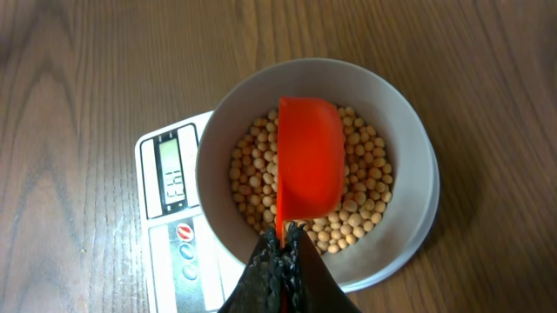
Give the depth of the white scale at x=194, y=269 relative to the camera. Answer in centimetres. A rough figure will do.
20 centimetres
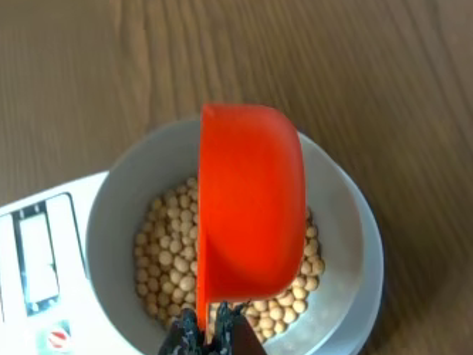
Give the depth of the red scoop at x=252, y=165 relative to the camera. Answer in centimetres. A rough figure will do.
12 centimetres
